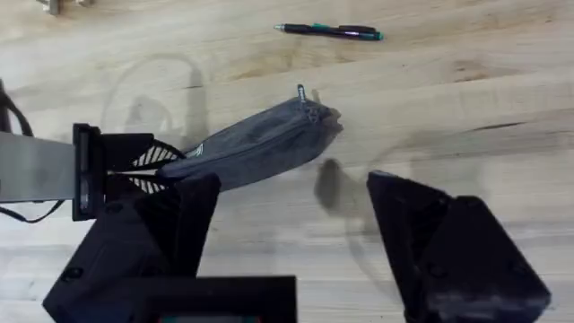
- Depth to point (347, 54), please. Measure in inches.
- 16.9 inches
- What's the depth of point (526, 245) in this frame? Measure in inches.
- 14.6 inches
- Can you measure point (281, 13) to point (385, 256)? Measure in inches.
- 13.9 inches
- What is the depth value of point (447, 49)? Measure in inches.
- 15.7 inches
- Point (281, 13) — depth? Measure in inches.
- 17.9 inches
